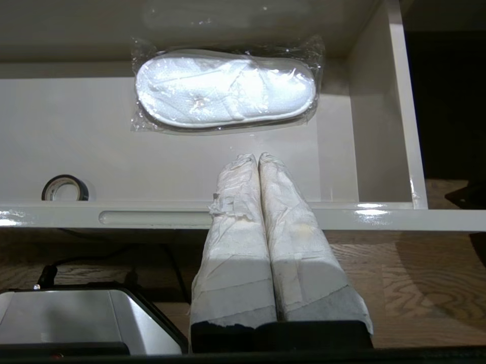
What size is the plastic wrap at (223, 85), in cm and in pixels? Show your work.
Physical size ≈ 28.3 cm
Opposite edges: (135, 87), (319, 83)
Apparent size = sqrt((319 - 135)^2 + (87 - 83)^2) = 184 px
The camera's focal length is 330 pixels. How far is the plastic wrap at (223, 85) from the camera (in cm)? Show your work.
Distance = focal length * physical size / apparent size = 330 * 28.3 / 184 = 50.8 cm
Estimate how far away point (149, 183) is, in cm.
50.1
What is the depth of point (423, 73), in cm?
97.8
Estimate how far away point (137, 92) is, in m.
0.506
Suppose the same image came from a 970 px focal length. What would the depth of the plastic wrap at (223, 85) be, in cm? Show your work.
Distance = focal length * physical size / apparent size = 970 * 28.3 / 184 = 149.2 cm
